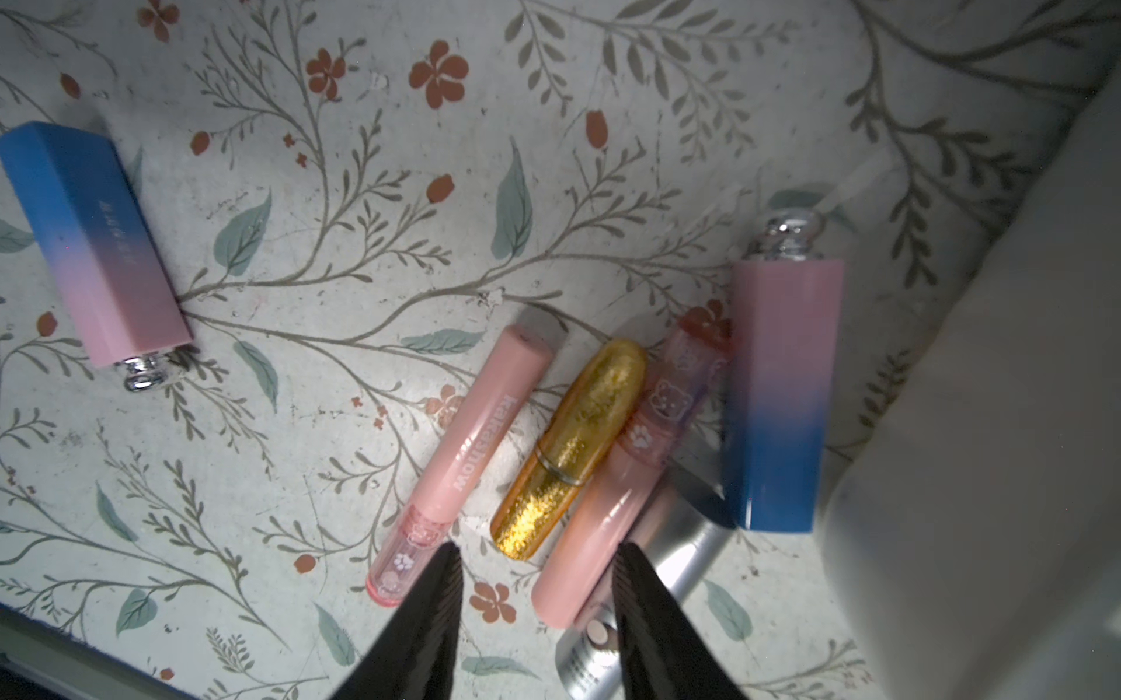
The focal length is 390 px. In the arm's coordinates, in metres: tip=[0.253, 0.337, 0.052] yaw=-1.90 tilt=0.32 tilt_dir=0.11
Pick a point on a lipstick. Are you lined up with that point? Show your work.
Lipstick: at (570, 448)
Spot straight below the gripper: (558, 501)
Offset right in the image ≈ 0.003 m
Offset up in the image ≈ 0.016 m
Image right, in the arm's axes = (cos(yaw), sin(yaw)) = (cos(-1.90), sin(-1.90)) = (-0.323, -0.946)
Image up, in the arm's axes = (-sin(yaw), cos(yaw)) = (0.946, -0.323)
Move = offset right · image right + offset up · image up = 0.003 · (-0.323, -0.946) + 0.016 · (0.946, -0.323) = (0.014, -0.008) m
New position = tip + move = (0.253, 0.337) + (0.014, -0.008) = (0.267, 0.329) m
Distance to move = √(0.014² + (-0.008)²) = 0.016 m
Lined up (within 0.02 m)? 0.016 < 0.02, so yes
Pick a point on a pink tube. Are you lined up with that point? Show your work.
Pink tube: at (479, 436)
Spot straight below the gripper: (558, 501)
Offset right in the image ≈ -0.026 m
Offset up in the image ≈ 0.018 m
Image right, in the arm's axes = (cos(yaw), sin(yaw)) = (cos(-1.90), sin(-1.90)) = (-0.323, -0.946)
Image up, in the arm's axes = (-sin(yaw), cos(yaw)) = (0.946, -0.323)
Move = offset right · image right + offset up · image up = -0.026 · (-0.323, -0.946) + 0.018 · (0.946, -0.323) = (0.025, 0.019) m
New position = tip + move = (0.253, 0.337) + (0.025, 0.019) = (0.278, 0.356) m
Distance to move = √(0.025² + 0.019²) = 0.031 m
Lined up (within 0.02 m)? 0.031 ≥ 0.02, so no
